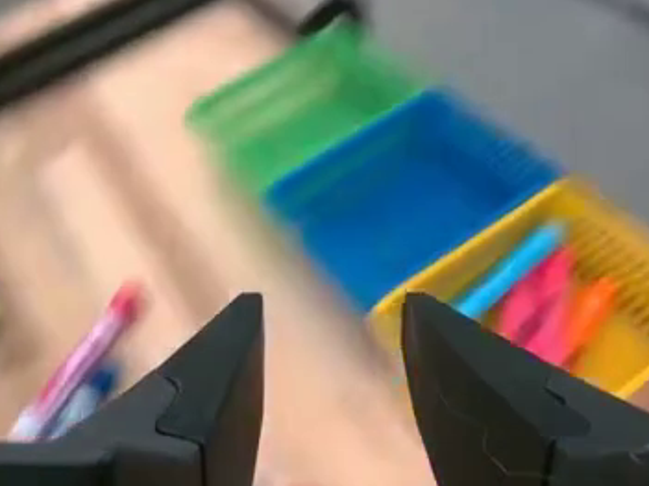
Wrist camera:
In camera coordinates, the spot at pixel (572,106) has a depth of 1.663m.
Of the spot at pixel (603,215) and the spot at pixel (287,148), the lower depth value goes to the spot at pixel (603,215).
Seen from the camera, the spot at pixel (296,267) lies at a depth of 0.434m.
